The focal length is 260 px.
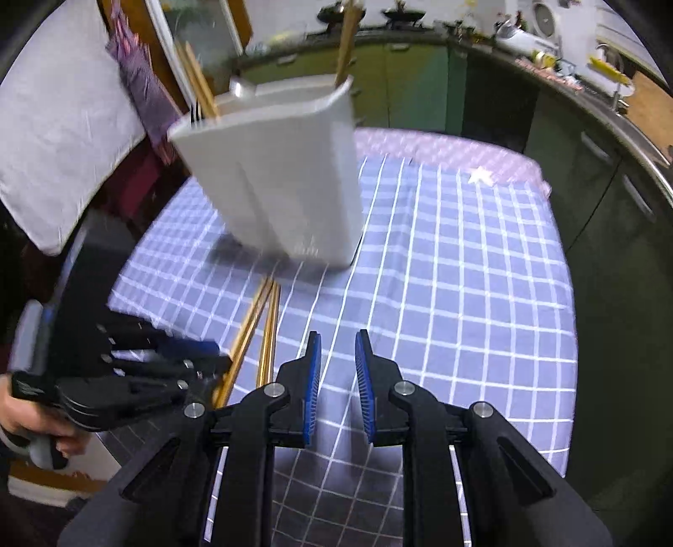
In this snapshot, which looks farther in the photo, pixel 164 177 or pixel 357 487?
pixel 164 177

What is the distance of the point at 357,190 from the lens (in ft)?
0.691

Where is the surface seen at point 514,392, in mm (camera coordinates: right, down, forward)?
(147, 93, 158)

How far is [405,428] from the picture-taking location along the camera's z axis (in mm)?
66

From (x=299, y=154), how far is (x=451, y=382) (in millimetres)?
196

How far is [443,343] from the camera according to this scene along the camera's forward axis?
19.4cm

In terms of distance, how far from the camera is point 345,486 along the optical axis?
0.146m

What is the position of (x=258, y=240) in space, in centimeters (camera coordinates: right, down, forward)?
(-7.8, -3.8, 25.9)

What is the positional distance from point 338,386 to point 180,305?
20.0 centimetres

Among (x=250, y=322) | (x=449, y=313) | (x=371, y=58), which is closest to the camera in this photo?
(x=449, y=313)

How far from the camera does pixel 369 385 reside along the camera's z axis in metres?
0.086

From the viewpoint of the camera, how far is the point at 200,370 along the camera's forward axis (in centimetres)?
17.1

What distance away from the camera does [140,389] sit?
105mm

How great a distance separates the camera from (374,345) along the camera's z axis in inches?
8.00

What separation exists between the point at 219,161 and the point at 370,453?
24.4 cm

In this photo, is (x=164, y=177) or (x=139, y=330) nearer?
(x=139, y=330)

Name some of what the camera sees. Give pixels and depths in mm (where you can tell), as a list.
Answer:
- tablecloth (462, 274): 223 mm
- holder (277, 176): 166 mm
- loose chopsticks (268, 339): 219 mm
- white cloth (54, 138)

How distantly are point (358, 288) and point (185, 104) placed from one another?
1238mm
